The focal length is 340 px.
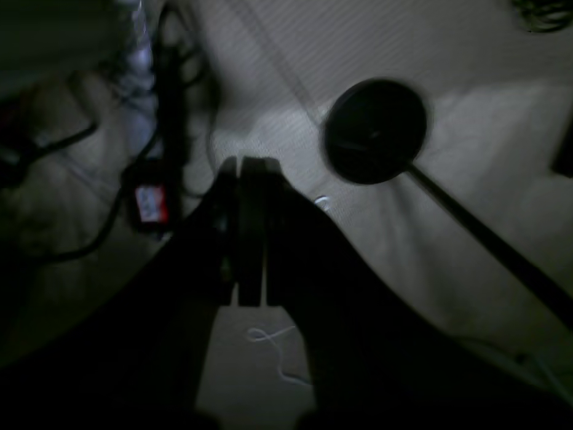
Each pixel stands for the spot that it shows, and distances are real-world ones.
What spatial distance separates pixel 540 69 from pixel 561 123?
0.104m

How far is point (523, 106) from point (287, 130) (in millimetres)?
356

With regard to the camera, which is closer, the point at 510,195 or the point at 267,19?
the point at 267,19

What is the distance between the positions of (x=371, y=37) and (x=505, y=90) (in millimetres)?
223

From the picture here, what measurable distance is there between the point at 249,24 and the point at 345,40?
0.126 metres

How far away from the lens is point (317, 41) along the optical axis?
43.4 cm

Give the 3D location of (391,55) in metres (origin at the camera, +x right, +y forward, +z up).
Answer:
(0.137, 0.459, 0.211)

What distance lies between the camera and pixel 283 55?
0.434m

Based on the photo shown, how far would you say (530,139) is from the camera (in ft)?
1.839

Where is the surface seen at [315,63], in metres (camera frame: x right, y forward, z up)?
(0.037, 0.446, 0.199)

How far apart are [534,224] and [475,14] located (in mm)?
394

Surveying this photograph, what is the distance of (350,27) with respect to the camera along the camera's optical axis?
433mm

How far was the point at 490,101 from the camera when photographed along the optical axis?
0.517m

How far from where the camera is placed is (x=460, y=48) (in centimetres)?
47.2

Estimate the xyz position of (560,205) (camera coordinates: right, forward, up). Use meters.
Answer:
(0.480, 0.636, 0.017)

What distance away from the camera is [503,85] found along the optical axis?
50.9 centimetres

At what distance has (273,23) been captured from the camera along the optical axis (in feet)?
1.356

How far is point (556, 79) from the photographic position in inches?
20.43

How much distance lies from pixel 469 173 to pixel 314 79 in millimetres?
304
